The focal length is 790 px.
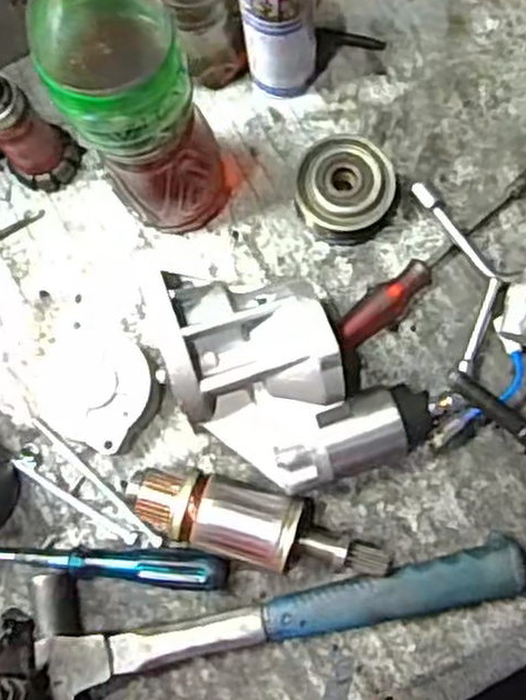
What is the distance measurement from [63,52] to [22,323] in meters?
0.255

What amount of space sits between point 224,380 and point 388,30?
329mm

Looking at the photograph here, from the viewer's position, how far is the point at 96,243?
618 millimetres

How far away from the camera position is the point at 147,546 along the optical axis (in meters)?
0.562

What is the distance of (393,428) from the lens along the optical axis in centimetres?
52.0

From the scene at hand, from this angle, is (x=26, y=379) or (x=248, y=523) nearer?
(x=248, y=523)

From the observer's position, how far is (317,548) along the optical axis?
0.520 m

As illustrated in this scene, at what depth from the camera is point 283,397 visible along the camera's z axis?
20.30 inches

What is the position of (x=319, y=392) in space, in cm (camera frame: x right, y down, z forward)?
(3.6, 2.7, 49.8)

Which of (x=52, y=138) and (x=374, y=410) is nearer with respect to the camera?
(x=374, y=410)

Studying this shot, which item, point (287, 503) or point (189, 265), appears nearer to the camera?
point (287, 503)

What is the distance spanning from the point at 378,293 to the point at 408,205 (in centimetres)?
8.2

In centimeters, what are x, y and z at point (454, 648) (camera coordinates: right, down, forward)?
(13.2, 20.7, 53.1)

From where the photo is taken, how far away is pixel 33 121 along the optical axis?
55.8 cm

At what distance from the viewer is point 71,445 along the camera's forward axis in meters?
0.583

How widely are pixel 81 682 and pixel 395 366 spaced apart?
305 mm

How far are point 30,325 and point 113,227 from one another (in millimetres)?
97

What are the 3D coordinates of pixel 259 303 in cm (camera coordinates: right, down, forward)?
(-0.2, -2.9, 51.4)

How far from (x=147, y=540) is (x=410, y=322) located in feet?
0.813

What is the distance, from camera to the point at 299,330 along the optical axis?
492 mm

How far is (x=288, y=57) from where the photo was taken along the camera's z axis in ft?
1.903
